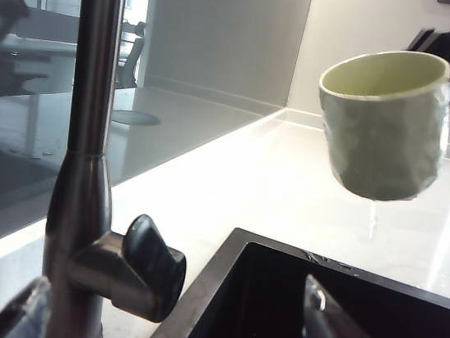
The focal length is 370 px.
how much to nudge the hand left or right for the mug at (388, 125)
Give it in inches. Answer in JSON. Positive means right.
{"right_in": 5.2}
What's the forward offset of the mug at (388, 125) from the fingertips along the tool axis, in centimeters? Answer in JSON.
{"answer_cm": 17.4}
